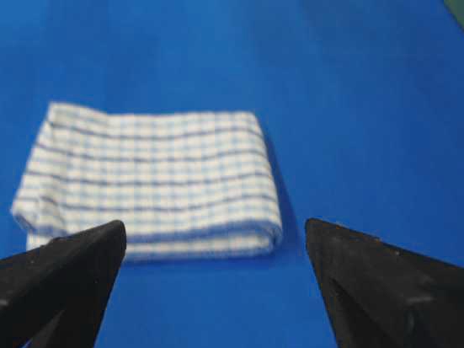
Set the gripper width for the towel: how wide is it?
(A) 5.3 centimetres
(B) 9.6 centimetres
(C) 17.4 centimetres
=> (C)
